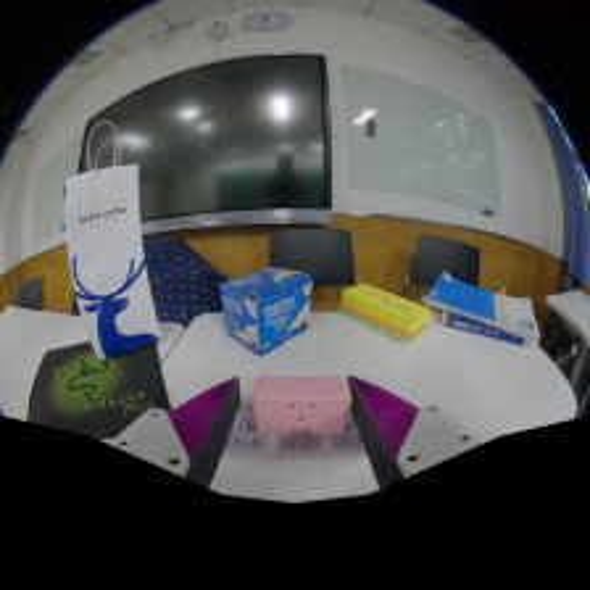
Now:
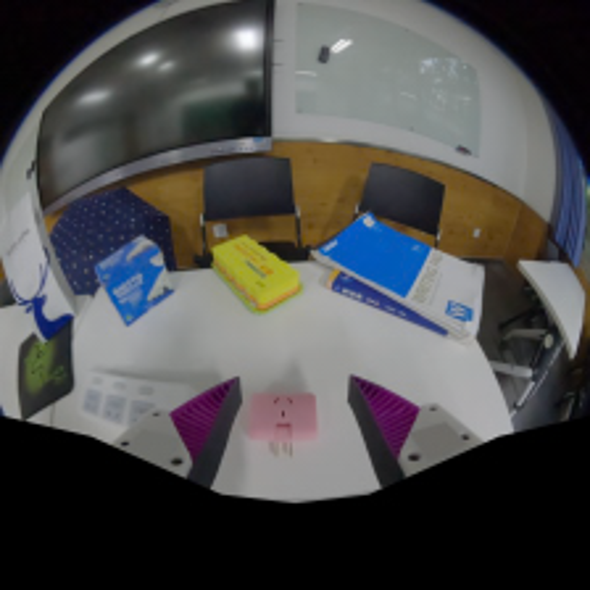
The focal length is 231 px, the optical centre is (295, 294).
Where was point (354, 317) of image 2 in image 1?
[468, 340]
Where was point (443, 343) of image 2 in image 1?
[522, 350]
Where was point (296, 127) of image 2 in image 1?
[349, 202]
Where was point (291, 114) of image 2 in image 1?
[345, 188]
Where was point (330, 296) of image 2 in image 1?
[443, 331]
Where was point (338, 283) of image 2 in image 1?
[450, 318]
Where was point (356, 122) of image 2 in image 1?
[400, 196]
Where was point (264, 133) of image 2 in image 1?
[325, 204]
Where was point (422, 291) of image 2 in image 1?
[502, 318]
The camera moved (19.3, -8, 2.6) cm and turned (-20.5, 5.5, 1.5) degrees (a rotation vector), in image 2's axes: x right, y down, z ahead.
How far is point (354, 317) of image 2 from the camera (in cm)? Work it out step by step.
Match in image 1: (468, 340)
Lens distortion: too large to triangulate
Estimated depth ≈ 32.9 cm
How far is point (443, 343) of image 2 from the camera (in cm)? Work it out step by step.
Match in image 1: (522, 350)
Lens distortion: too large to triangulate
Estimated depth ≈ 28.9 cm
